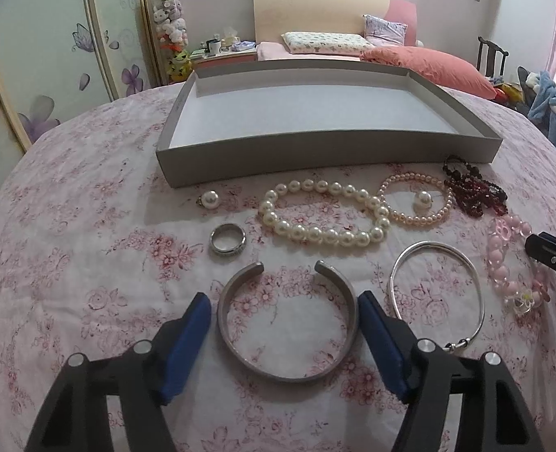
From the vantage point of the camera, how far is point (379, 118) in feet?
0.789

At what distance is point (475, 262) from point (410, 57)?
1.273 metres

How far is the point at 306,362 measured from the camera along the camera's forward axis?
10.3 centimetres

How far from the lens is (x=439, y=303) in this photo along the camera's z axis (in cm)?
11.6

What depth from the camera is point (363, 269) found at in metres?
0.132

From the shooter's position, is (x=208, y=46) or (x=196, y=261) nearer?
(x=196, y=261)

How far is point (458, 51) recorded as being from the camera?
168.8cm

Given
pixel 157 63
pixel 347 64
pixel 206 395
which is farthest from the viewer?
pixel 157 63

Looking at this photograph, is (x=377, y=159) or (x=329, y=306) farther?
(x=377, y=159)

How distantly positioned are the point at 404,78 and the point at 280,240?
353mm

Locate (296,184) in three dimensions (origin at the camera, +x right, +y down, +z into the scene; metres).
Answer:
(0.012, -0.028, 0.168)

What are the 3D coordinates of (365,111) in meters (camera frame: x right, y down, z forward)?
(0.097, -0.130, 0.251)

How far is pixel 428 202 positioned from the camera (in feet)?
0.506

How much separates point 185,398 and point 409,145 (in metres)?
0.222

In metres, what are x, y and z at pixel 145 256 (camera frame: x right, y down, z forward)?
(-0.083, 0.018, 0.141)

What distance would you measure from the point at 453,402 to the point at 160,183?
0.799ft

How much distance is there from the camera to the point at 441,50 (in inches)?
67.92

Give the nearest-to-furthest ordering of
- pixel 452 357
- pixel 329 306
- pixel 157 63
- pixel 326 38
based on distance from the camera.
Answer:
pixel 452 357, pixel 329 306, pixel 326 38, pixel 157 63

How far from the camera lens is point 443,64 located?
889mm

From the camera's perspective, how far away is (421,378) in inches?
2.17

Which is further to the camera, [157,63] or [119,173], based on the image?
[157,63]

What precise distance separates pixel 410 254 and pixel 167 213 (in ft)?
0.527

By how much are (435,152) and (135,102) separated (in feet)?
1.345
